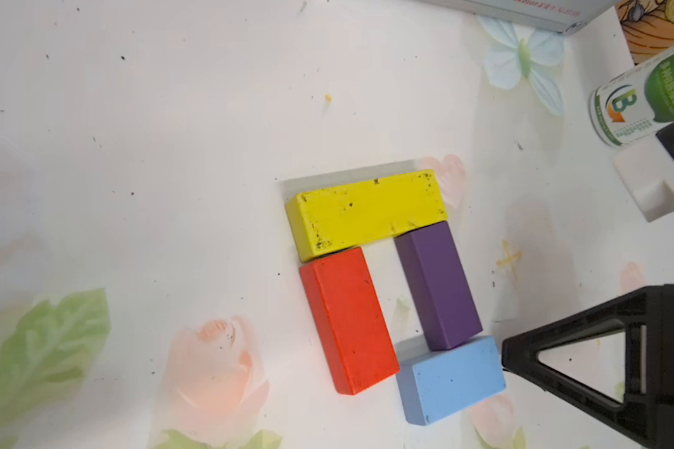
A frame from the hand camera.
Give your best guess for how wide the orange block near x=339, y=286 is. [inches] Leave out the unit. 1.3
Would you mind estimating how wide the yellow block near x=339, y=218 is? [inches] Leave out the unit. 1.1
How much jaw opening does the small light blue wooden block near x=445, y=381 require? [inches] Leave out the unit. 1.2
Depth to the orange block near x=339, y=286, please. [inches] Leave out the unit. 7.8
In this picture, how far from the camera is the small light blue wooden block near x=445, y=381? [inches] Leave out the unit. 8.5
